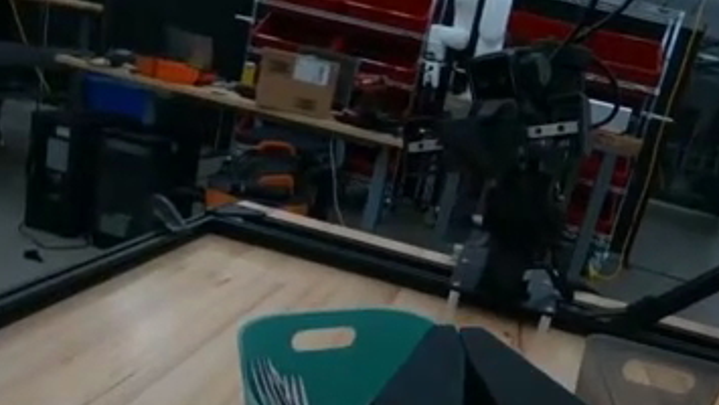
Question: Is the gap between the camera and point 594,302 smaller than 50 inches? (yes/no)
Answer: Yes.

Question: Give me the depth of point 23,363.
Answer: 18.3 inches.

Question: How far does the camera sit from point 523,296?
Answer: 29.1 inches.

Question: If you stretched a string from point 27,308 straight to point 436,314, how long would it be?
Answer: 15.4 inches.

